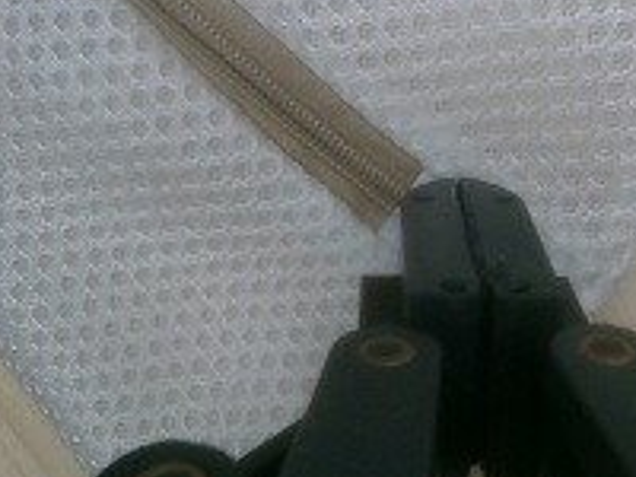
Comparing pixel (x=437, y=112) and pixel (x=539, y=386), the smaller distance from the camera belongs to pixel (x=539, y=386).
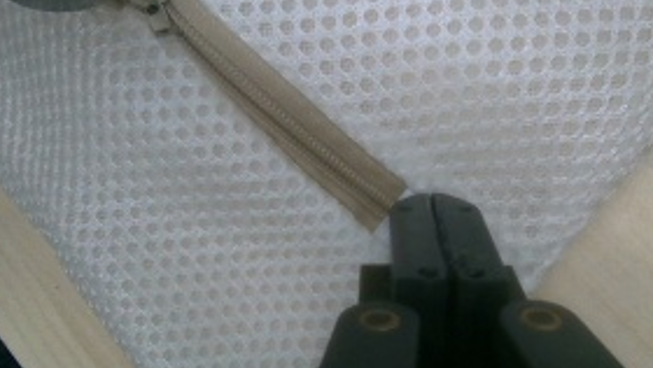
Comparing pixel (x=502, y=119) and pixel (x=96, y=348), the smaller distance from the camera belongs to pixel (x=502, y=119).
